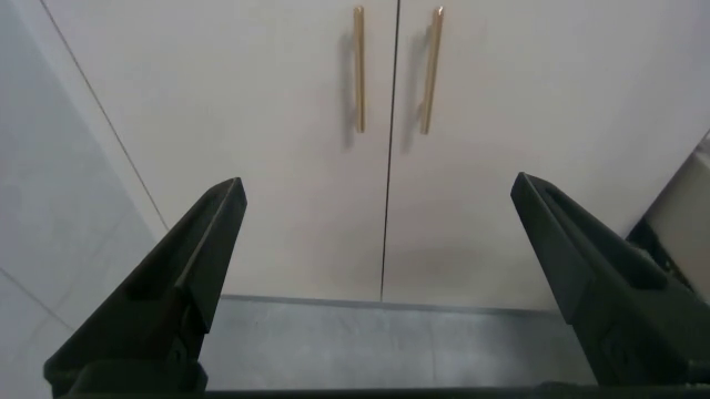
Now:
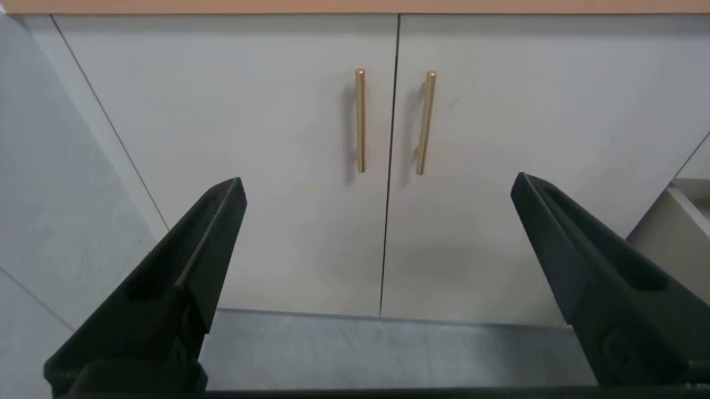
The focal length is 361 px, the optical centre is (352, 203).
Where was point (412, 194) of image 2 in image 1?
[415, 161]
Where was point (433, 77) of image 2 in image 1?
[440, 16]
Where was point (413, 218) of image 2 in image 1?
[416, 190]
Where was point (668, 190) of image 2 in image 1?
[695, 154]
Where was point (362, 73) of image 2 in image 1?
[360, 12]
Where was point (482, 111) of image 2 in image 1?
[492, 61]
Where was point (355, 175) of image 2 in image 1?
[354, 137]
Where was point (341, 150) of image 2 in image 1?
[338, 109]
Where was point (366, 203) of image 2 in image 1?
[366, 172]
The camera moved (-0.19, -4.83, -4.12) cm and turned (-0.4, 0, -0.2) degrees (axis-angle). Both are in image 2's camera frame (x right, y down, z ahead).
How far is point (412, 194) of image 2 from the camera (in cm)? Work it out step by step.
Same point in image 1: (415, 161)
Lens distortion: small
Without the rotation = (415, 161) rotated by (0.4, 0, 0.2) degrees = (415, 159)
Parallax in y = 159 − 194 = -35 px
Pixels from centre = 159 − 203 = -44 px
Depth = (focal length × move down − pixels from centre × move ahead) / parallax = (361 × (-4.83) − (-44) × (-4.12)) / (-35) = (-1743.63 − 181.28) / (-35) = -1924.91 / (-35) = 55.0 cm
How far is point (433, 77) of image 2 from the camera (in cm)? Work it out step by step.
Same point in image 1: (440, 16)
Lens distortion: small
Without the rotation = (440, 16) rotated by (0.4, 0, 0.2) degrees = (441, 13)
Parallax in y = 13 − 77 = -64 px
Pixels from centre = 13 − 203 = -190 px
Depth = (focal length × move down − pixels from centre × move ahead) / parallax = (361 × (-4.83) − (-190) × (-4.12)) / (-64) = (-1743.63 − 782.8) / (-64) = -2526.43 / (-64) = 39.5 cm
